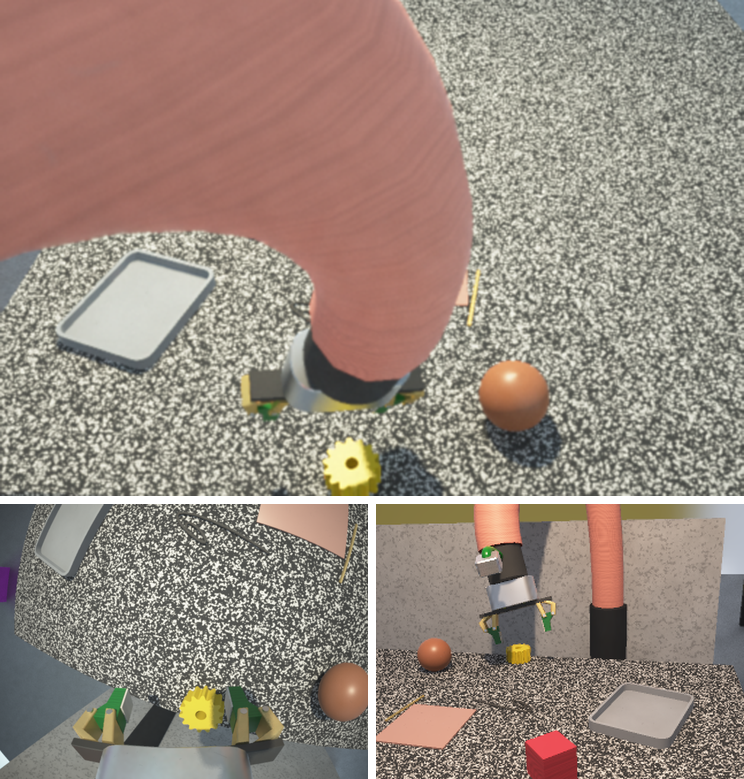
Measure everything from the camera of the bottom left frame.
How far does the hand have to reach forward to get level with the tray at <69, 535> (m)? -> Approximately 0.134 metres.
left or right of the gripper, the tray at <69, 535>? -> Left.
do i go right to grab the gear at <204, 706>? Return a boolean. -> True
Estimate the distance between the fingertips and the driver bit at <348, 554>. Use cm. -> Approximately 21.5 centimetres.
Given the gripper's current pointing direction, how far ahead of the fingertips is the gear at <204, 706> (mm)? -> Approximately 18 millimetres.
